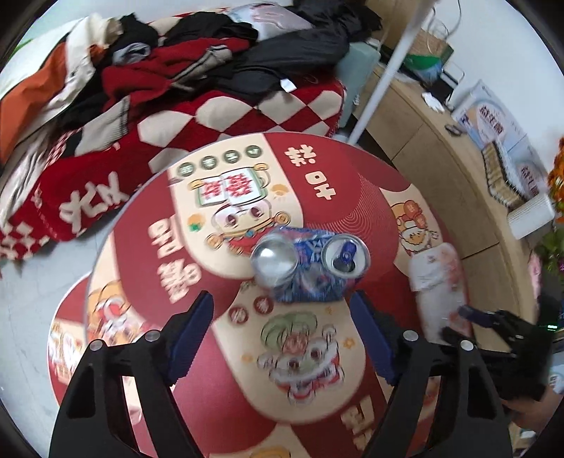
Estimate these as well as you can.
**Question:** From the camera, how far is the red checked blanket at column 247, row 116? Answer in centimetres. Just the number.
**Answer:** 54.6

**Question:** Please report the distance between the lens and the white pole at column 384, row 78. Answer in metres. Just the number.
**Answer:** 0.508

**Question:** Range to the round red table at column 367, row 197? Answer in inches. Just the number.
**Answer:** 11.7

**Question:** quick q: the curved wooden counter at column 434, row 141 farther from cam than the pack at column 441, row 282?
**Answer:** yes

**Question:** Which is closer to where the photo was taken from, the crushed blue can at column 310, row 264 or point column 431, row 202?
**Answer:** crushed blue can at column 310, row 264

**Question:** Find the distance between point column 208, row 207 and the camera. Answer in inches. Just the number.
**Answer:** 9.7

